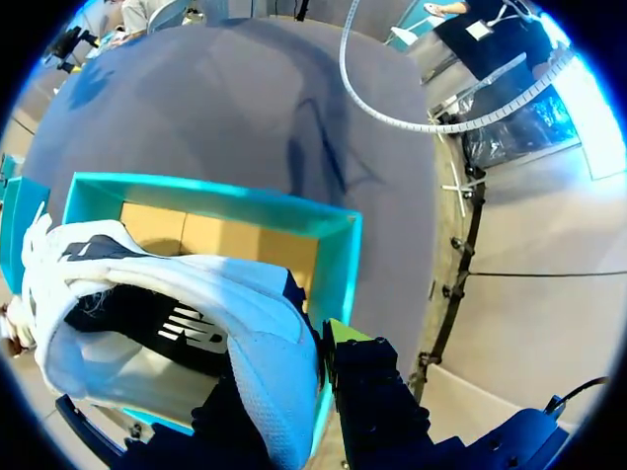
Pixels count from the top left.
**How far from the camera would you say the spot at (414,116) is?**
40.4 centimetres.

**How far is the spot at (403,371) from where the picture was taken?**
32.8 centimetres.

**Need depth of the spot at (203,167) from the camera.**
29.7 centimetres.

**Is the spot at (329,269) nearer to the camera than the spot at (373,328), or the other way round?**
The spot at (329,269).

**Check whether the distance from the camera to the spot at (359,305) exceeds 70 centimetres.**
No.

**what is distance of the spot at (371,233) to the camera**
34.2 centimetres.

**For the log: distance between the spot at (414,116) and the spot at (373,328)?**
47.7 centimetres.

